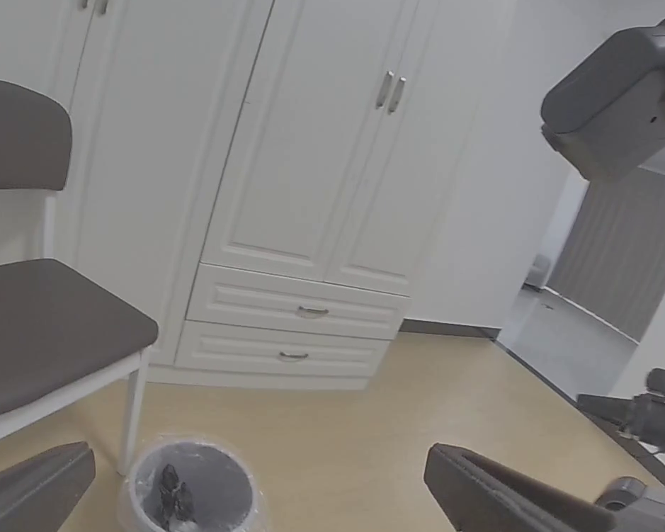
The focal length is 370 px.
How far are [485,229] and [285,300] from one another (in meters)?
1.603

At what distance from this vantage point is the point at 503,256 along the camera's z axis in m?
2.444

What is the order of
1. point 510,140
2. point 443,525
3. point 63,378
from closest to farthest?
point 63,378 < point 443,525 < point 510,140

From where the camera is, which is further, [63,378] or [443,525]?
[443,525]

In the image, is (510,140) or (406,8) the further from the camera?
(510,140)

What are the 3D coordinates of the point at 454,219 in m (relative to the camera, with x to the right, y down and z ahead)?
(0.697, -0.263, 2.084)

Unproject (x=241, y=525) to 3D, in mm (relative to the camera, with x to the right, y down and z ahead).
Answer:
(-132, 431, 513)

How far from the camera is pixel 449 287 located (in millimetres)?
2320

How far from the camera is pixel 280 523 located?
2.559ft

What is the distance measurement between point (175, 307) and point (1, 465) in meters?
0.619

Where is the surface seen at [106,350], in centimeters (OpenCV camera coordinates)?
(-34.8, 13.4, 49.3)

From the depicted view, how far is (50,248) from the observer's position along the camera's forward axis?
67.8 cm

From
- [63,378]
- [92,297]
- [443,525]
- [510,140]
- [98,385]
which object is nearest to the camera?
[63,378]

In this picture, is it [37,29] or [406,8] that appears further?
[406,8]

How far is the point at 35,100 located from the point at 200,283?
0.624m

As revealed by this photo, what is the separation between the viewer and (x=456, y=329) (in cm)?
255.4

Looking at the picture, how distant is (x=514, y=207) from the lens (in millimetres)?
2306

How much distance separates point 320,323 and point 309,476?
1.604ft

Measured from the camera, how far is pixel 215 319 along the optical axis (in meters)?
1.050

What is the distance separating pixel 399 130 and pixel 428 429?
111.5 centimetres

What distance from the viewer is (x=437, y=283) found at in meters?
2.254

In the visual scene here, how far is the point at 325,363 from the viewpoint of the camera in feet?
4.359

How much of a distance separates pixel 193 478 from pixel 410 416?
102.3cm
